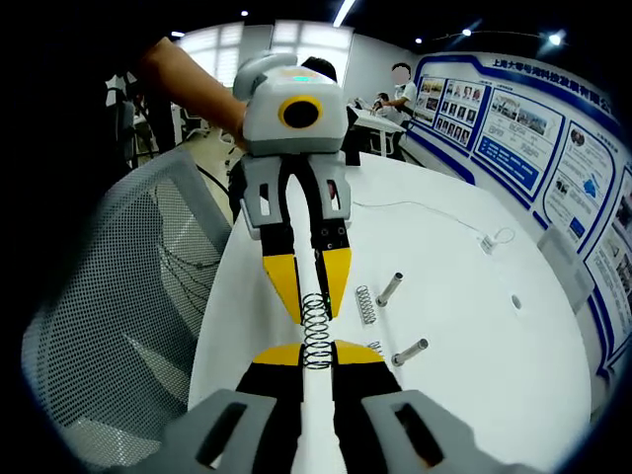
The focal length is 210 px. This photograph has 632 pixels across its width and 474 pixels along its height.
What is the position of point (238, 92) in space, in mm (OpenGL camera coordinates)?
(-59, 110, -112)

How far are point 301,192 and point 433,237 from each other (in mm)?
307

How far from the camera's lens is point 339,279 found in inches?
5.22

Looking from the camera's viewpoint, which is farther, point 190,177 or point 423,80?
point 423,80

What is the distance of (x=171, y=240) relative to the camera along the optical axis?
0.233 m

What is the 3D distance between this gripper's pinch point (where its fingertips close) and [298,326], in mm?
111

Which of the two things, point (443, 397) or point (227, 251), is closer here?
point (443, 397)

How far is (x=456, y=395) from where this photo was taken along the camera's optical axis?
17.0 cm

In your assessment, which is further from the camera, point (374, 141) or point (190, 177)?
point (374, 141)

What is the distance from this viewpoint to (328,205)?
0.145m

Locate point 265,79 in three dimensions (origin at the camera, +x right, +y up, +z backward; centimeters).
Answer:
(-3.6, 10.9, -10.2)

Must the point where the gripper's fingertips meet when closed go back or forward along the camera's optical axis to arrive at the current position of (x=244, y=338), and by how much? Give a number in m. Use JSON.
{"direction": "forward", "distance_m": 0.078}

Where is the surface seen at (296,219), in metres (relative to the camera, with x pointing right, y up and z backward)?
(-0.041, 0.045, -0.372)

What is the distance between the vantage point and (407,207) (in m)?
0.480

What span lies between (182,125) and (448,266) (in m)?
4.370

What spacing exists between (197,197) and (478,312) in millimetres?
498

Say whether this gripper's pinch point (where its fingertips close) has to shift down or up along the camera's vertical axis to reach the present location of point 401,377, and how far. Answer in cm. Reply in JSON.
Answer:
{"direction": "down", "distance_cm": 9.3}

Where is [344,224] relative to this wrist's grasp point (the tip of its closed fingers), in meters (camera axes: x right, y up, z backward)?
(0.013, 0.076, -0.019)

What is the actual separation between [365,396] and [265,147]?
0.523ft

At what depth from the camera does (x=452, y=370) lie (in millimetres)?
197

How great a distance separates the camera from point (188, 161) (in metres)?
0.236

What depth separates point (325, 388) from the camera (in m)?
0.177

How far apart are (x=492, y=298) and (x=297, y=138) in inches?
17.20

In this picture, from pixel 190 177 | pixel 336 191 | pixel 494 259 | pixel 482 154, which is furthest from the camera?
pixel 482 154

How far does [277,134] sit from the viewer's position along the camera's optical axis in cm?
12.9

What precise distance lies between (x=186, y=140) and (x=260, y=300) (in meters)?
4.176

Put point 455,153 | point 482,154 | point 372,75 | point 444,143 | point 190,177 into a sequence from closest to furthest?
1. point 190,177
2. point 482,154
3. point 455,153
4. point 444,143
5. point 372,75
